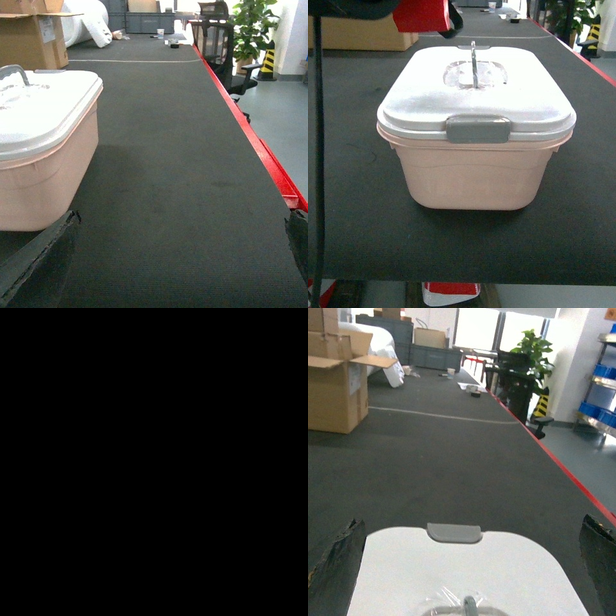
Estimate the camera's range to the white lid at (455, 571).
Around 24.8 cm.
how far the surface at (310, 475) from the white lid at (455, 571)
About 56.4 cm.
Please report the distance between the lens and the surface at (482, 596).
It's about 23.1 cm away.
